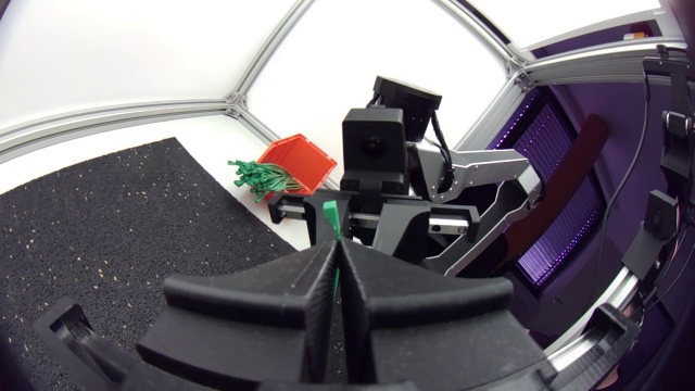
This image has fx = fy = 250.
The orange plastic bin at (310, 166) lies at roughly 71.2 cm from the camera.
